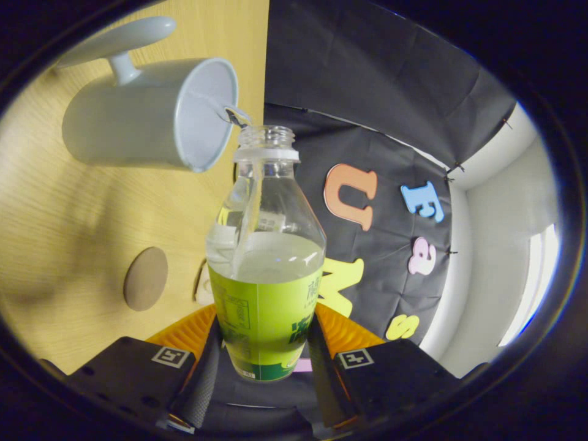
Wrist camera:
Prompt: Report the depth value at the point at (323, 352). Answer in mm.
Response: The camera is 75 mm from the point at (323, 352).

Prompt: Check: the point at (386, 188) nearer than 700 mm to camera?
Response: no

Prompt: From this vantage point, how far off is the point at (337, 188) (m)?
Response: Estimated at 0.870 m.

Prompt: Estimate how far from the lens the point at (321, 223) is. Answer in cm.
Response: That's 82.6 cm.

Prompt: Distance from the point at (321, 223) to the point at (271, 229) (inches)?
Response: My estimate is 29.7 in.

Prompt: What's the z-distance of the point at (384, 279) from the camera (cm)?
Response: 86.5 cm or so.

